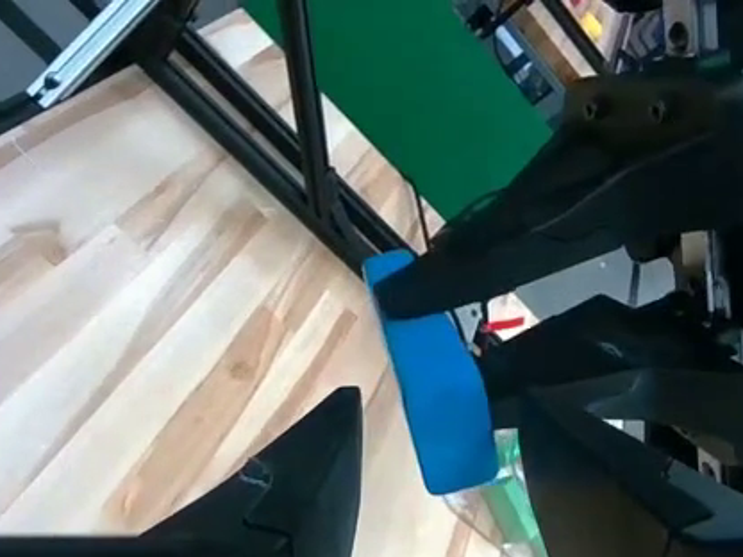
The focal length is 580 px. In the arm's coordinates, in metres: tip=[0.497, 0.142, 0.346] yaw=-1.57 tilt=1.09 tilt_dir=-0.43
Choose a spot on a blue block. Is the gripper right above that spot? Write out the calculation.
Blue block: pixel (431, 359)
Going straight down, the gripper lands at: (454, 415)
Error right in the picture: about -0.006 m
Error up in the picture: about 0.010 m
Picture right, in the arm's axes = (cos(yaw), sin(yaw)) = (cos(-1.57), sin(-1.57)) = (0.001, -1.000)
Picture up, in the arm's axes = (-sin(yaw), cos(yaw)) = (1.000, 0.001)
Move = error right * picture right + error up * picture up = -0.006 * (0.001, -1.000) + 0.010 * (1.000, 0.001) = (0.010, 0.006) m
New position = tip + move = (0.497, 0.142) + (0.010, 0.006) = (0.507, 0.148) m
Length of the move = sqrt(0.010^2 + 0.006^2) = 0.012 m
Lined up (within 0.02 m)? 0.012 < 0.02, so yes
